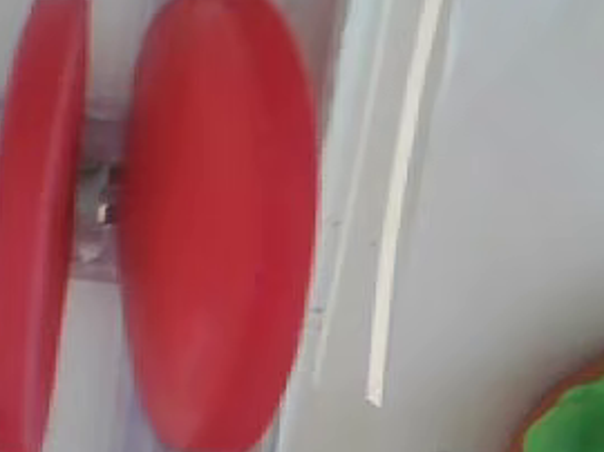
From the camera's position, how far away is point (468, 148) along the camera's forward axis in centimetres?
23.9

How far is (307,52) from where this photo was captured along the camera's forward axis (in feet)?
0.751

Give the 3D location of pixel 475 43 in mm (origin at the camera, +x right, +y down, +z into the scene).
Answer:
(35, -38, 233)

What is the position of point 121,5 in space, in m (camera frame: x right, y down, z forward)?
(-0.037, -0.045, 0.222)

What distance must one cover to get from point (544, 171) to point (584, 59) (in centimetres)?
2.4

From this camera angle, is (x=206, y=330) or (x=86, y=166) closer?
(x=206, y=330)

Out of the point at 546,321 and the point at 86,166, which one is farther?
the point at 546,321

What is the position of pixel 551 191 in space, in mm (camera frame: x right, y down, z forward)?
(53, -7, 244)

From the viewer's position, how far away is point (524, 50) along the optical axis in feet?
0.768

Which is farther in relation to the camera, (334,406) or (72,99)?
(334,406)

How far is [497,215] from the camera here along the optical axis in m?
0.244

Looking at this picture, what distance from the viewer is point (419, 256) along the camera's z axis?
24.4 centimetres

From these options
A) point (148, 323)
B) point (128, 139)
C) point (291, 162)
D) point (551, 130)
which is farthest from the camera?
point (551, 130)

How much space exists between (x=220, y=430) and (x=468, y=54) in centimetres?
10.5

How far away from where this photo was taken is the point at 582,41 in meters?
0.235

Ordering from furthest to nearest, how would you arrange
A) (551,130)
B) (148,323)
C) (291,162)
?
(551,130) → (148,323) → (291,162)

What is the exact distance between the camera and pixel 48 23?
0.529 ft

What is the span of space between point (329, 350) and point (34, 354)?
106mm

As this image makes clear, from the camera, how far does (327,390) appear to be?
25.1 centimetres

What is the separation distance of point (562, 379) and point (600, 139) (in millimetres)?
55

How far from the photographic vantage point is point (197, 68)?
17.5 cm

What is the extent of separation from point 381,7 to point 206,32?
0.065 metres

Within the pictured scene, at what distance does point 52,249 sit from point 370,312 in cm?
10.7
